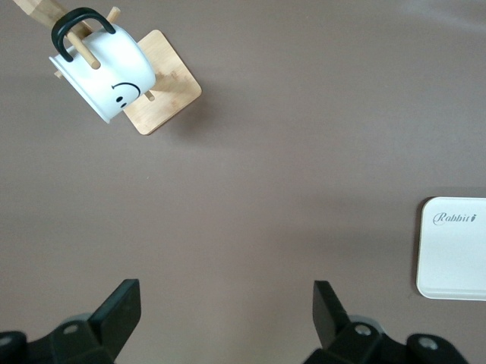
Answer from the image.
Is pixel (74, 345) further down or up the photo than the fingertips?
In the photo, pixel (74, 345) appears further down.
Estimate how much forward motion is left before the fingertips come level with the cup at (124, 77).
Ignoring sideways offset, the cup at (124, 77) is ahead of the fingertips along the approach axis by 19.6cm.
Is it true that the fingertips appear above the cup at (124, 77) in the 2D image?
Nope.
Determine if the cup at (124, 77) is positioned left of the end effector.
yep
